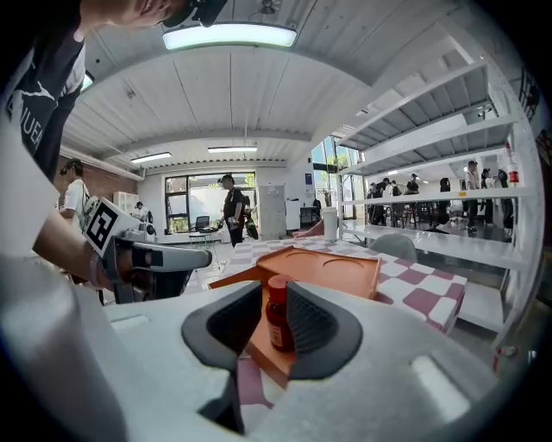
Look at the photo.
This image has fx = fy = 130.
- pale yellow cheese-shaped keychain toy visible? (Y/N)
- N
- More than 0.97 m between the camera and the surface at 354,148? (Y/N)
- Y
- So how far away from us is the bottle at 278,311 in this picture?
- 0.13 m
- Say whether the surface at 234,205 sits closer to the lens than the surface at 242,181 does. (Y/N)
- Y
